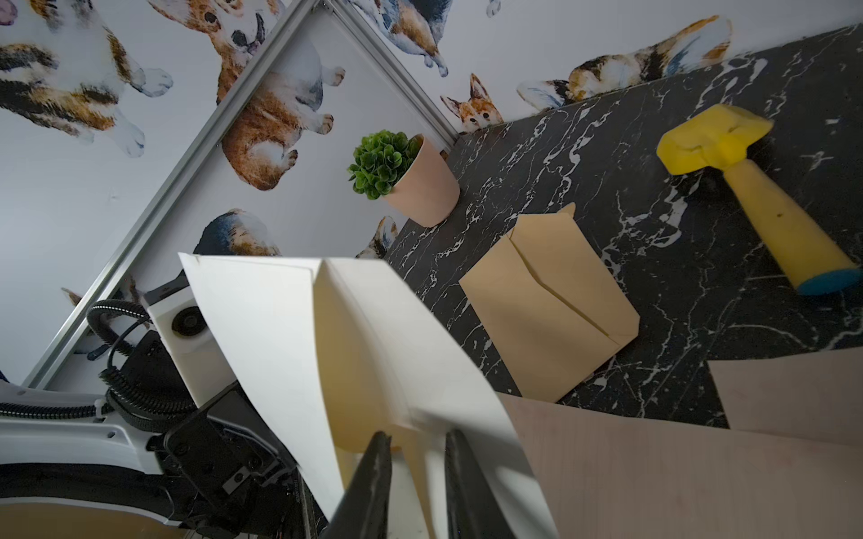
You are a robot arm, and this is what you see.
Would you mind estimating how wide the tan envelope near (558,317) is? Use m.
Approximately 0.143 m
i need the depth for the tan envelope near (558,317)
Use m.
Approximately 0.307 m
